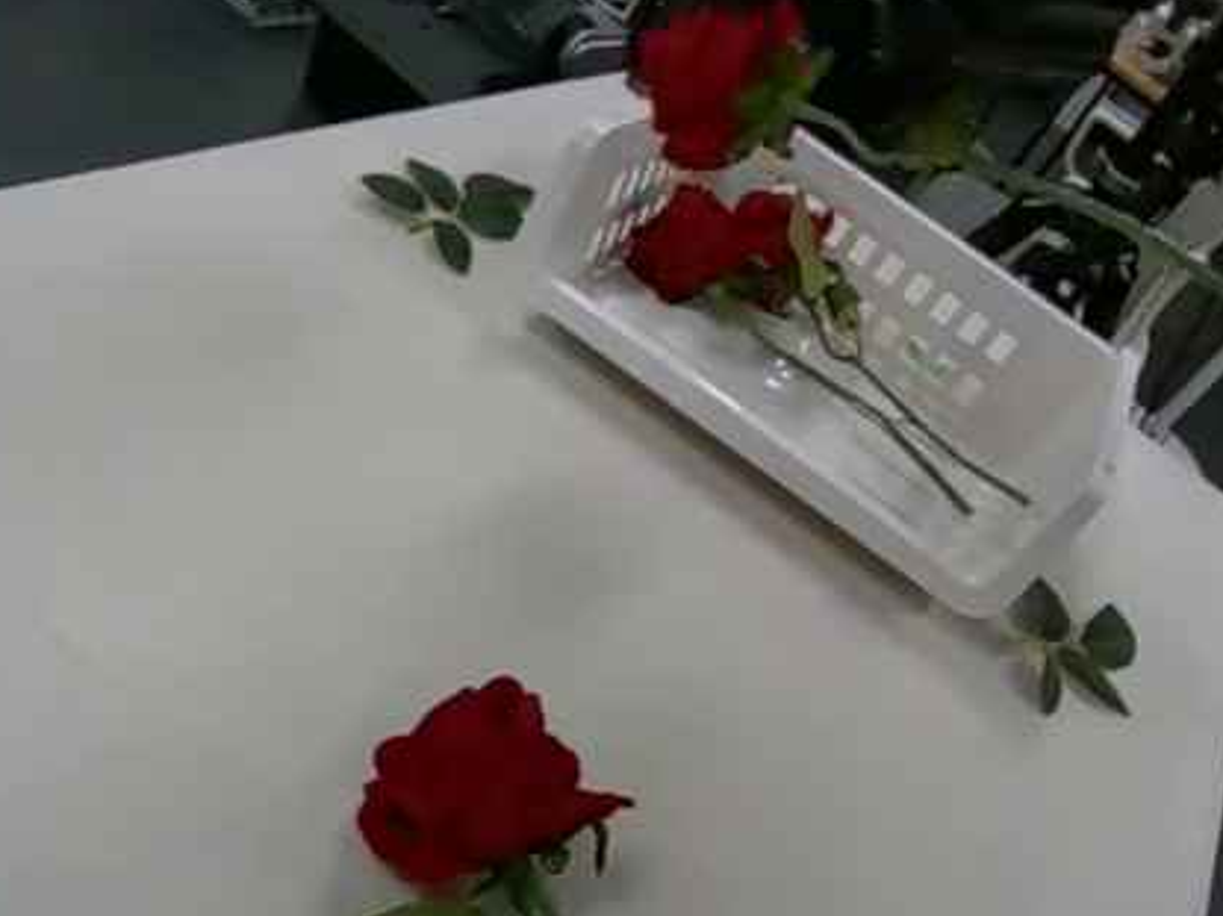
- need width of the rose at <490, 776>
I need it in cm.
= 7.9
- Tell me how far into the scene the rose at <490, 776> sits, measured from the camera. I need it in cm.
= 40.9
